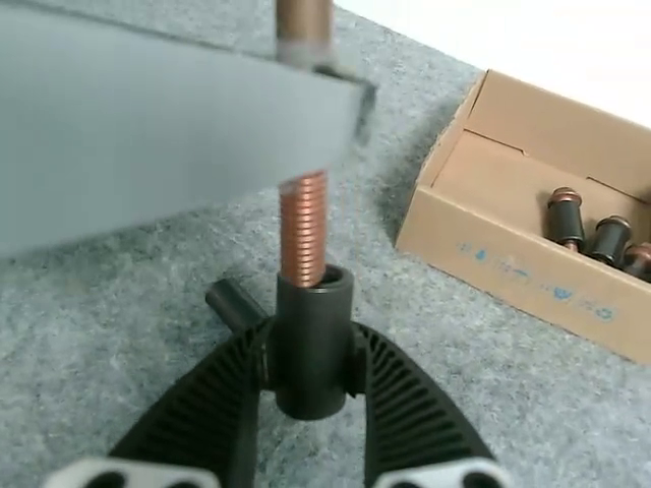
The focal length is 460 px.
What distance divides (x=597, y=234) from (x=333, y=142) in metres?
0.273

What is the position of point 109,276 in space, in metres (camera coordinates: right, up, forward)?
(-0.116, -0.016, 0.233)

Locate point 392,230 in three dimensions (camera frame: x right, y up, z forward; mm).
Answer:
(34, 9, 284)

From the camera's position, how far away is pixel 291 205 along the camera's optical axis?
0.095 m

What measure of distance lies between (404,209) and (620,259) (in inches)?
5.24

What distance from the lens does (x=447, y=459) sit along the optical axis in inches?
3.09

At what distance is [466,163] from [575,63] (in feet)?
0.525

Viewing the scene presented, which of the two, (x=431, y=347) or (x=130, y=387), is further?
(x=431, y=347)

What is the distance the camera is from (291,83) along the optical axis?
0.062 m

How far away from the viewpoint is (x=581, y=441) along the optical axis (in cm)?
21.1

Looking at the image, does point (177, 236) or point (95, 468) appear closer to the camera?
point (95, 468)

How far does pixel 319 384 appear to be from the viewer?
106mm

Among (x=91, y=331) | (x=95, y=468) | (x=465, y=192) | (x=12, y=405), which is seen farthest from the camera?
(x=465, y=192)

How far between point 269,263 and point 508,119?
21.6cm

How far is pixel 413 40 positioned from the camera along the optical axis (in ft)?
1.514

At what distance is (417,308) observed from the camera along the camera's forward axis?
0.815 feet

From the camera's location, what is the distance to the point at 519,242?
9.00 inches

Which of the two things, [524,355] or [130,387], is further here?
[524,355]

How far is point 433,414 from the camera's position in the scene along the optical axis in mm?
88

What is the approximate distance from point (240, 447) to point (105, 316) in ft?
0.537

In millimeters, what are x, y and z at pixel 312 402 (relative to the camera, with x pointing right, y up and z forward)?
(-6, -37, 107)

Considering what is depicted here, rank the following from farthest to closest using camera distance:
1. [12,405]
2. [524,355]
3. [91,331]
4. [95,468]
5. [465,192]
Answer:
1. [465,192]
2. [524,355]
3. [91,331]
4. [12,405]
5. [95,468]

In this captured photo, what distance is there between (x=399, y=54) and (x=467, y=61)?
0.069 meters
